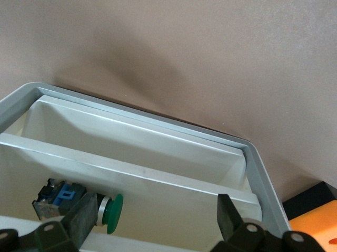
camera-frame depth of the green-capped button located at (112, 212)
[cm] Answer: approx. 19.6cm
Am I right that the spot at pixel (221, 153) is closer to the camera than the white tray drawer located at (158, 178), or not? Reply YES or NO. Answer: NO
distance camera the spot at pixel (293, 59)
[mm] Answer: approx. 202mm
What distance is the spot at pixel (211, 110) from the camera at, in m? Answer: approx. 0.247m
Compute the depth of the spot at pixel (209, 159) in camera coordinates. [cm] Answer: approx. 26.5cm
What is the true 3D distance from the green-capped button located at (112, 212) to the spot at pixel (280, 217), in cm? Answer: approx. 15.7cm
